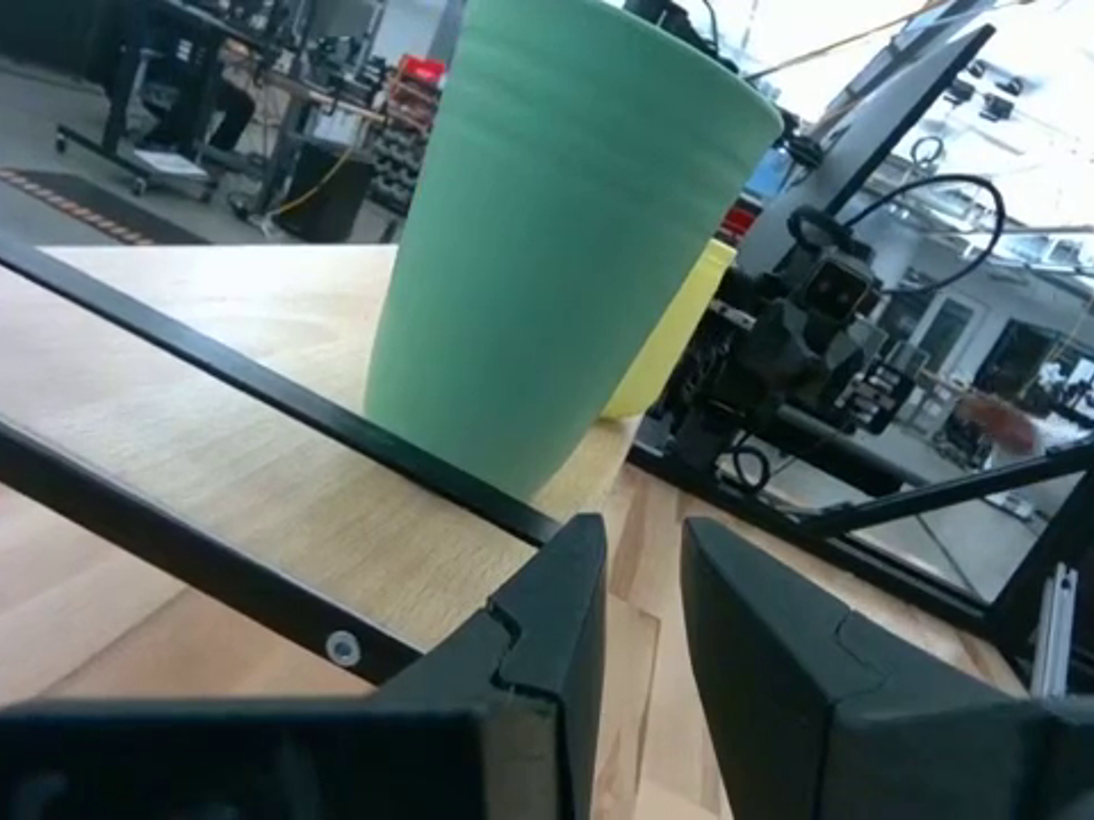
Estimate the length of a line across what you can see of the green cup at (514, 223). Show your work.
Physical size ≈ 7.3 cm
Endpoints: (422, 169), (664, 311)
Size in pixels = √((664 − 422)² + (311 − 169)²) = 281 px
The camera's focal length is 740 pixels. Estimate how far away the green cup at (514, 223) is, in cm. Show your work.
Distance from the camera = focal length × physical size ÷ size in pixels = 740 × 7.3 ÷ 281 = 19.2 cm
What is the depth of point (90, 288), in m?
0.225
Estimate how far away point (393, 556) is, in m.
0.170
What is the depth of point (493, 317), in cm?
18.9
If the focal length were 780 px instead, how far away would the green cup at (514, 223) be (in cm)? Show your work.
Distance from the camera = focal length × physical size ÷ size in pixels = 780 × 7.3 ÷ 281 = 20.3 cm
